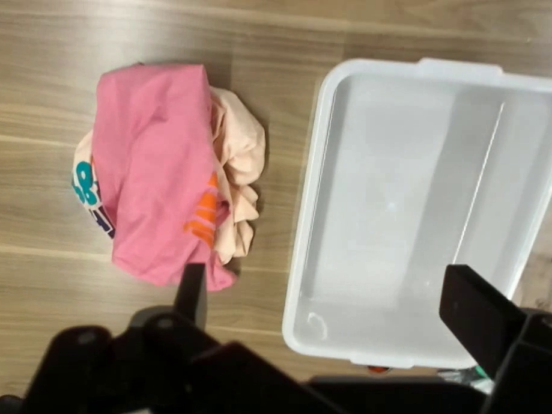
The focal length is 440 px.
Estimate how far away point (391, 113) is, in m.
0.55
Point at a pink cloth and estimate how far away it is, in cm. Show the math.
Pixel: (151, 137)
Edges: (141, 65), (176, 283)
Size in pixels = √((176 − 141)² + (283 − 65)²) = 221 px
Real size ≈ 26.5 cm
Distance = focal length × real size ÷ size in pixels = 440 × 26.5 ÷ 221 = 52.8 cm
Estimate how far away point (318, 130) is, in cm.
46.5
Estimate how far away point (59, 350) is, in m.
0.10
